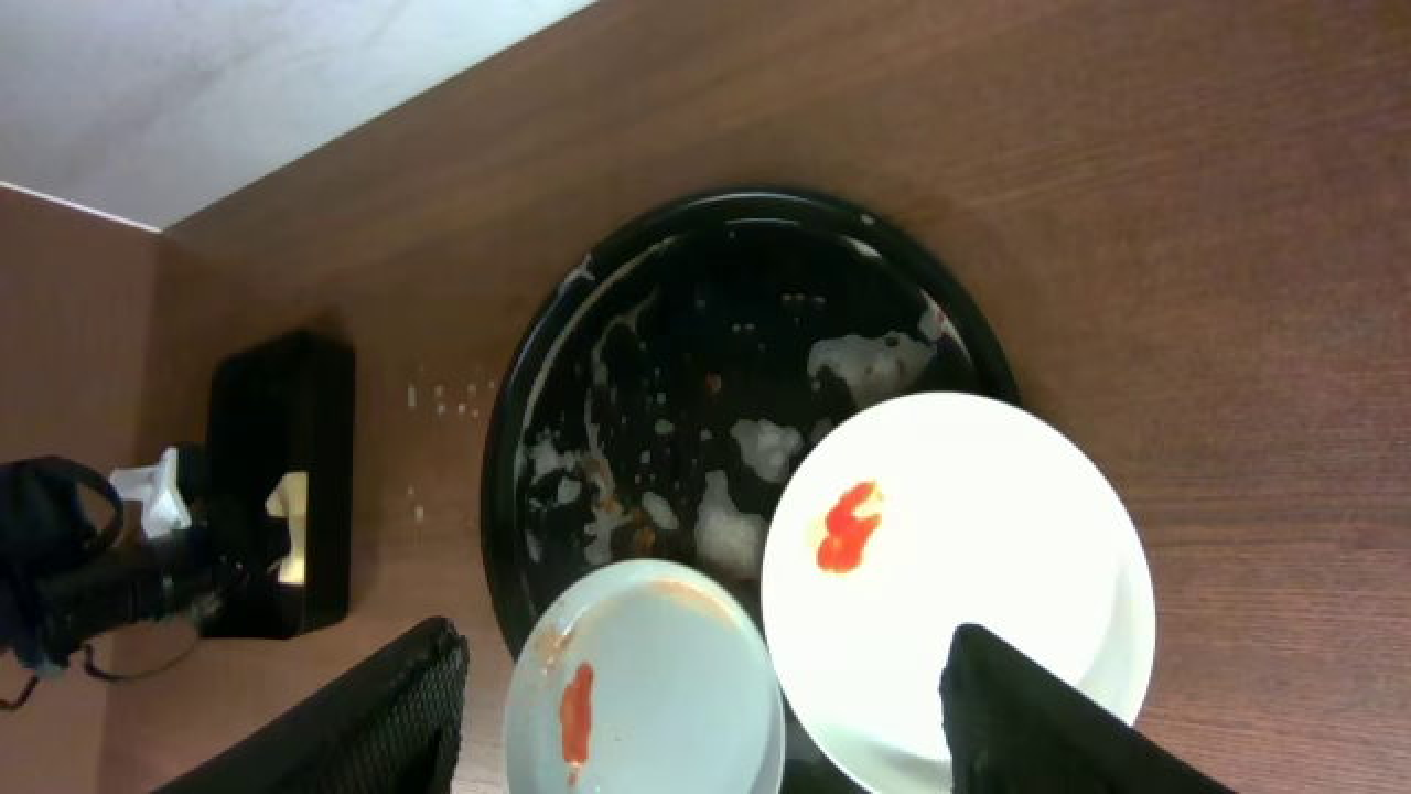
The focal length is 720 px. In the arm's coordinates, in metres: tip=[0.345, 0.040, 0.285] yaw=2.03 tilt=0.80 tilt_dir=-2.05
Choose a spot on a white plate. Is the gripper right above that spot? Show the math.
White plate: at (1002, 552)
Spot straight below the gripper: (1016, 569)
Error right in the image ~ -0.006 m
Error up in the image ~ 0.008 m
Image right, in the arm's axes = (cos(yaw), sin(yaw)) = (cos(2.03), sin(2.03)) = (-0.443, 0.896)
Image up, in the arm's axes = (-sin(yaw), cos(yaw)) = (-0.896, -0.443)
Move = error right * image right + error up * image up = -0.006 * (-0.443, 0.896) + 0.008 * (-0.896, -0.443) = (-0.005, -0.009) m
Target = tip + move = (0.345, 0.040) + (-0.005, -0.009) = (0.340, 0.031) m
Length of the move = sqrt((-0.005)**2 + (-0.009)**2) = 0.010 m
Lined up (within 0.02 m)? 0.010 < 0.02, so yes
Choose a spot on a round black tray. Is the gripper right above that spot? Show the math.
Round black tray: at (752, 272)
Spot straight below the gripper: (1016, 569)
Error right in the image ~ -0.140 m
Error up in the image ~ 0.174 m
Image right, in the arm's axes = (cos(yaw), sin(yaw)) = (cos(2.03), sin(2.03)) = (-0.443, 0.896)
Image up, in the arm's axes = (-sin(yaw), cos(yaw)) = (-0.896, -0.443)
Move = error right * image right + error up * image up = -0.140 * (-0.443, 0.896) + 0.174 * (-0.896, -0.443) = (-0.094, -0.203) m
Target = tip + move = (0.345, 0.040) + (-0.094, -0.203) = (0.251, -0.163) m
Length of the move = sqrt((-0.094)**2 + (-0.203)**2) = 0.224 m
Lined up (within 0.02 m)? 0.224 >= 0.02, so no
